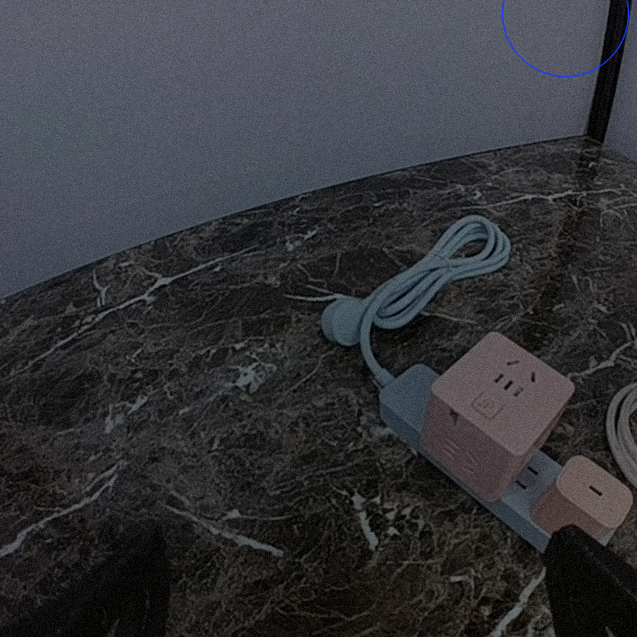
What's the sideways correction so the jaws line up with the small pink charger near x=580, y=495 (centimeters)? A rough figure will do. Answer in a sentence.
Laterally, the small pink charger near x=580, y=495 lies away from the gripper tips by 11 cm right.
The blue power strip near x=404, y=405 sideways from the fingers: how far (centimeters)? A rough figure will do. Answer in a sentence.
For the fingers to line up with the blue power strip near x=404, y=405, the hand should shift 3 cm right.
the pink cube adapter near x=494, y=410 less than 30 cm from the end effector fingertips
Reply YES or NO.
YES
